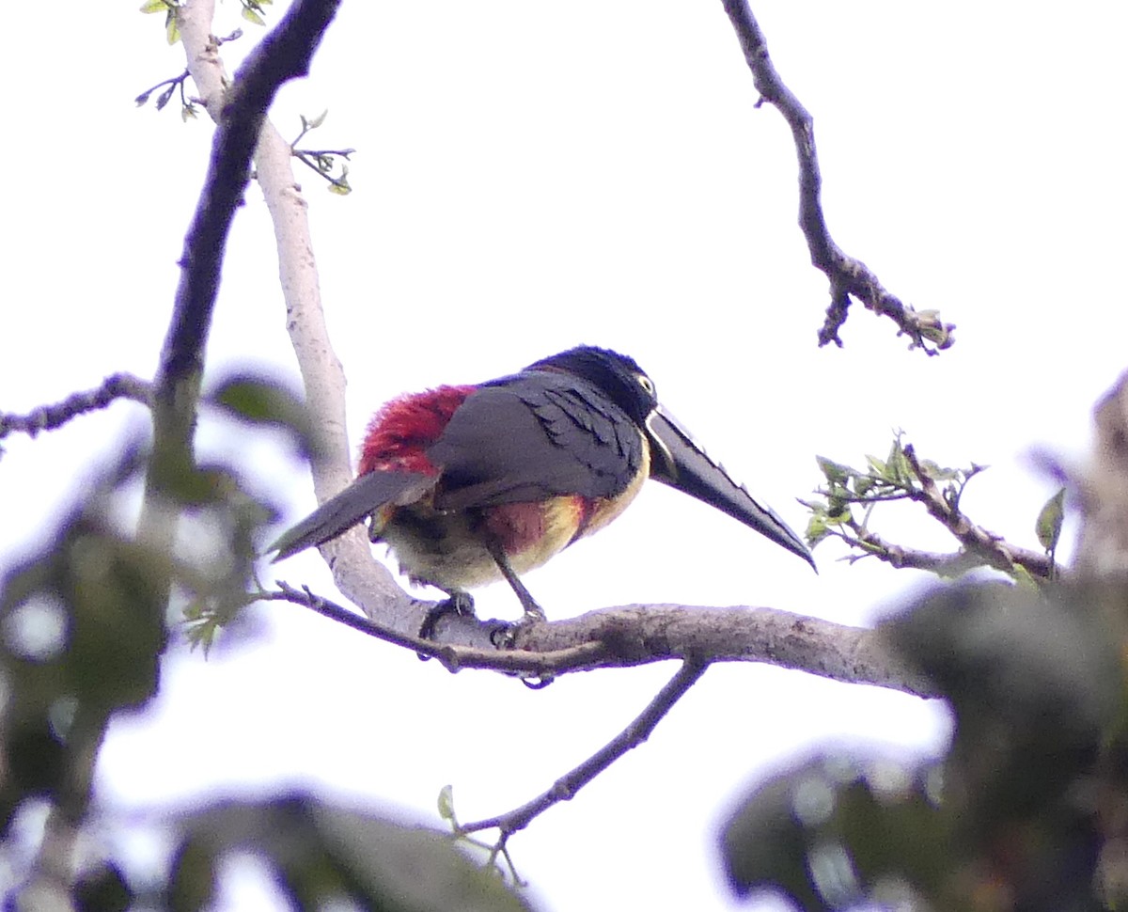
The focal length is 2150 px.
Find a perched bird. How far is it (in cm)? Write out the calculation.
Pixel: (518, 472)
Edge pixels: (270, 549), (694, 445)
Size in the image = sqrt((694 - 270)**2 + (549 - 445)**2) = 437 px
Actual size ~ 23.7 cm
Depth = focal length * actual size / size in the image = 2150 * 23.7 / 437 = 116.6 cm
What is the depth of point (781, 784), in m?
0.489
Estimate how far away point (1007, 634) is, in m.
0.476
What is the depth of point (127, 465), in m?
0.495
